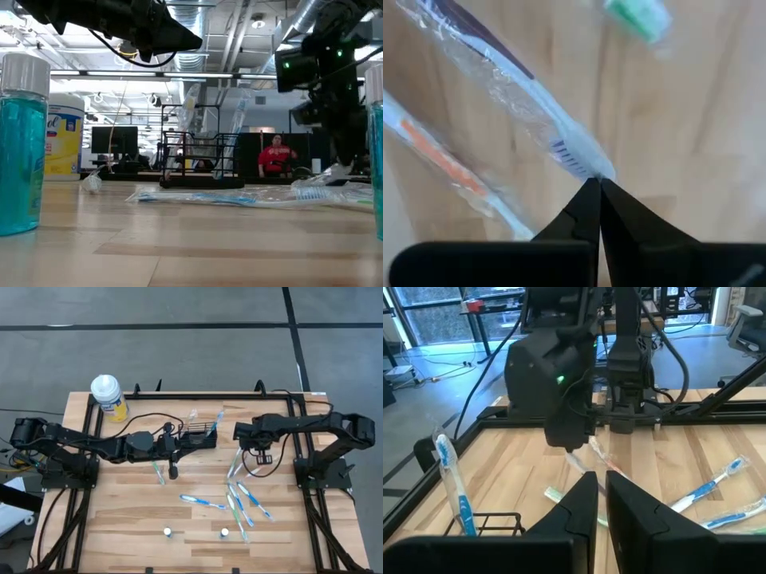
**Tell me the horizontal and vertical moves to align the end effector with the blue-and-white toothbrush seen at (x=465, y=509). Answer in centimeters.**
12.6 to the left / 10.7 down

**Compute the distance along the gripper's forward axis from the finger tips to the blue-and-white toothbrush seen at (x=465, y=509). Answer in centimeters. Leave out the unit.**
12.2

